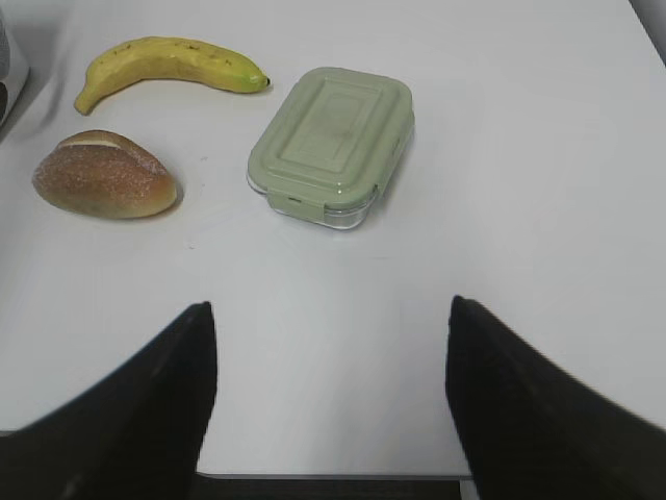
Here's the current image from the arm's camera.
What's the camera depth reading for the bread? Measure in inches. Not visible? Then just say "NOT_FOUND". 15.4
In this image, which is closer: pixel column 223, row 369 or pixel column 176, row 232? pixel column 223, row 369
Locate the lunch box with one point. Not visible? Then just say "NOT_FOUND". column 333, row 144
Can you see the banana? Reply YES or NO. YES
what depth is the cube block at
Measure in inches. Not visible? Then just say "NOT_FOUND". NOT_FOUND
